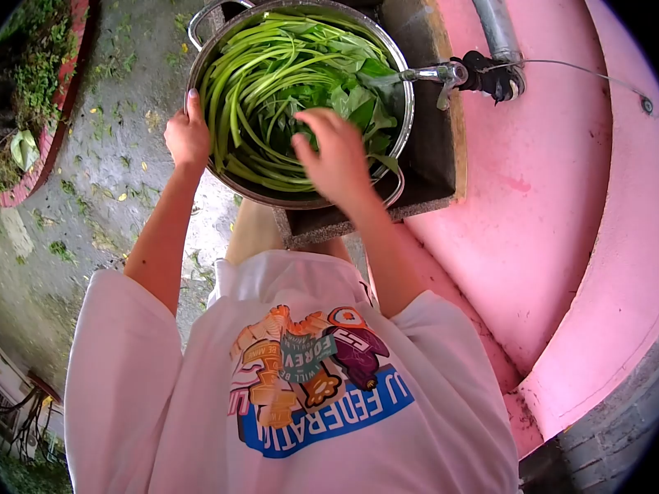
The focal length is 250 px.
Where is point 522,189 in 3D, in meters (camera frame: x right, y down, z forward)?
(0.353, -0.106, 0.355)

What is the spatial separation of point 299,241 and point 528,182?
0.475 metres

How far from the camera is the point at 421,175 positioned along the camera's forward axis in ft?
2.208

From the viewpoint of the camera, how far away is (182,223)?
0.909 feet

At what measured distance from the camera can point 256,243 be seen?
0.590m

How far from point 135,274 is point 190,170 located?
0.151 metres

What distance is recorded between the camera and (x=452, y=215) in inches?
25.41

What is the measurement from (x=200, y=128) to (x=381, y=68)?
0.954 feet

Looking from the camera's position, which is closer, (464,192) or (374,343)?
(374,343)

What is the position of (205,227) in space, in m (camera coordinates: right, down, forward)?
(-0.677, -0.110, 1.275)

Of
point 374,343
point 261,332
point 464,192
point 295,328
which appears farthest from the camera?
point 464,192

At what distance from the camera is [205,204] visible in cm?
122.9

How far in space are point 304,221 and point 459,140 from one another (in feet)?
1.342

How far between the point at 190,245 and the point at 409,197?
1259 millimetres

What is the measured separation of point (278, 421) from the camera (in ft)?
0.554

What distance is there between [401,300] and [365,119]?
26.9 cm

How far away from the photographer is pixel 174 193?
0.839 ft

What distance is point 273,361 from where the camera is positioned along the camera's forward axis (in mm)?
194

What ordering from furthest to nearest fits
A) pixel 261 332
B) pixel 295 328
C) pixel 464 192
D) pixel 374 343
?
pixel 464 192 → pixel 295 328 → pixel 374 343 → pixel 261 332

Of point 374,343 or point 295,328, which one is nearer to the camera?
point 374,343

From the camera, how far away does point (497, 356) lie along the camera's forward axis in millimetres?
478

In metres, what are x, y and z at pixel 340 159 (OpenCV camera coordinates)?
(0.013, -0.103, 0.285)

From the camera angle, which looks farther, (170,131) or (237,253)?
(237,253)
